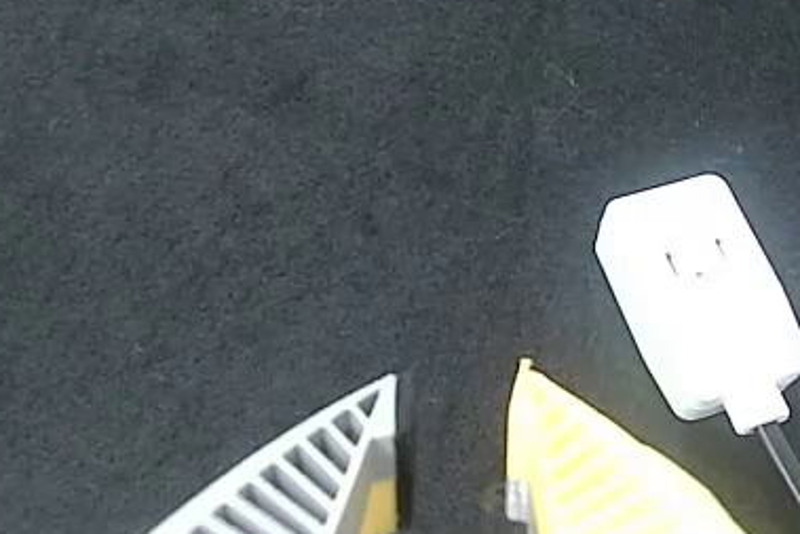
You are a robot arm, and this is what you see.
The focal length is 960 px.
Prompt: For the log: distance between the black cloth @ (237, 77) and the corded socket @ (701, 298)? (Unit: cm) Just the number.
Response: 13.2

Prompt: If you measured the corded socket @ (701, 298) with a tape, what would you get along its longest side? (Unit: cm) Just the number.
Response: 5.5

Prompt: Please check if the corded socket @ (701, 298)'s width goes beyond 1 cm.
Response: yes

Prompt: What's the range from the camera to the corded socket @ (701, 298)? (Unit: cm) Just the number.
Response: 20.3

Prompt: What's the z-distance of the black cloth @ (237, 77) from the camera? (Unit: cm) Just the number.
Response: 25.2

